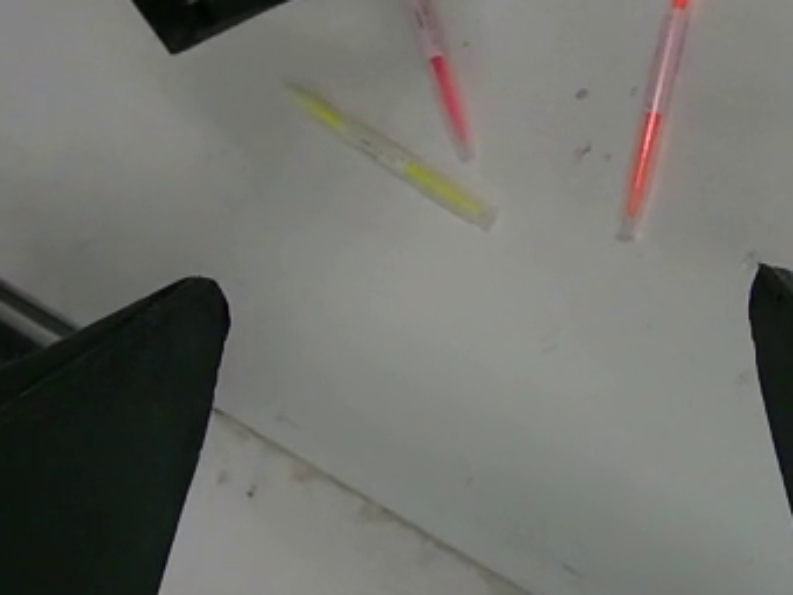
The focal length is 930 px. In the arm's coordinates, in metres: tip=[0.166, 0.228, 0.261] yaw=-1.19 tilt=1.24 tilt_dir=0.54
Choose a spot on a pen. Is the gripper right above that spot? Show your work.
Pen: at (670, 45)
Going straight down, the gripper lands at: (770, 403)
Gap right in the picture ≈ -0.026 m
Gap up in the picture ≈ 0.154 m
Picture right, in the arm's axes = (cos(yaw), sin(yaw)) = (cos(-1.19), sin(-1.19)) = (0.372, -0.928)
Picture up, in the arm's axes = (-sin(yaw), cos(yaw)) = (0.928, 0.372)
Move = gap right · picture right + gap up · picture up = -0.026 · (0.372, -0.928) + 0.154 · (0.928, 0.372) = (0.133, 0.081) m
Target = tip + move = (0.166, 0.228) + (0.133, 0.081) = (0.299, 0.309) m
Distance to move = √(0.133² + 0.081²) = 0.156 m
Lined up (within 0.02 m)? 0.156 ≥ 0.02, so no
